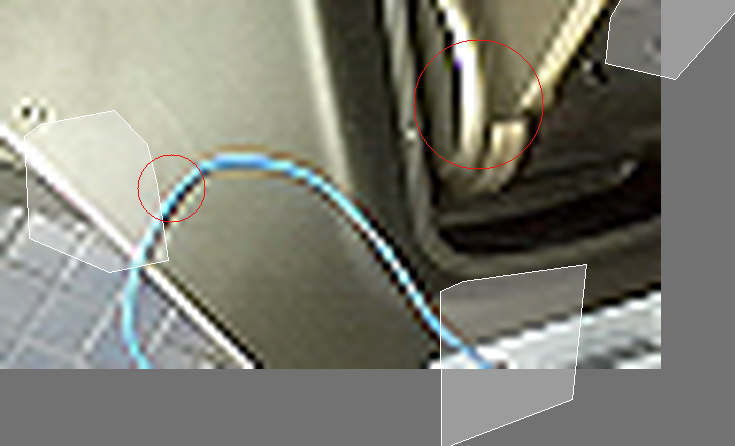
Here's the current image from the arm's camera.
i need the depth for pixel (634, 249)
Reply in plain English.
The depth at pixel (634, 249) is 0.416 m.
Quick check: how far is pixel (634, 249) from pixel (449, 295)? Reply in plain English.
From pixel (634, 249) to pixel (449, 295) it is 0.128 m.
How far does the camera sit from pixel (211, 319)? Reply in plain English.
From the viewpoint of this photo, pixel (211, 319) is 0.355 m away.
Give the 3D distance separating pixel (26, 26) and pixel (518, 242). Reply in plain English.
From pixel (26, 26) to pixel (518, 242) it is 0.275 m.
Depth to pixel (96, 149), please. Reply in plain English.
The estimated depth of pixel (96, 149) from the camera is 0.342 m.
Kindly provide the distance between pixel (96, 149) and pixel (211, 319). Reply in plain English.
The actual distance between pixel (96, 149) and pixel (211, 319) is close to 0.100 m.
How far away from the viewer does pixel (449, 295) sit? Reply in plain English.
From the lens, pixel (449, 295) is about 0.385 m away.
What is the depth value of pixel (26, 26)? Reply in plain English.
Seen from the camera, pixel (26, 26) lies at a depth of 0.337 m.
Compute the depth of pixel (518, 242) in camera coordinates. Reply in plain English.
The range from the camera to pixel (518, 242) is 0.385 m.
